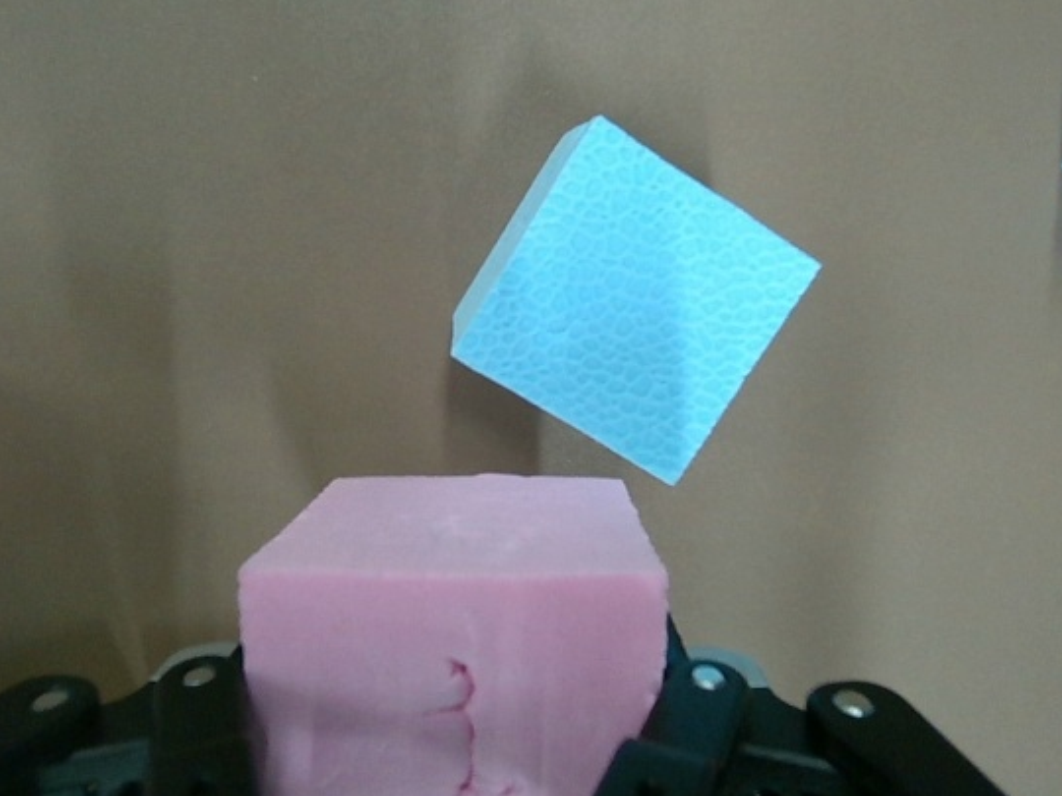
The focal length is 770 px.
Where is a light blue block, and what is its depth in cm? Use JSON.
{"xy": [626, 303], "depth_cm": 16.5}
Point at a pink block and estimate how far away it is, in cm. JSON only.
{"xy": [451, 637], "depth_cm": 10.8}
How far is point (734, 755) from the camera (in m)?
0.10
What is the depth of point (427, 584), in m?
0.11
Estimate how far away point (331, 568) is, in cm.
11.1
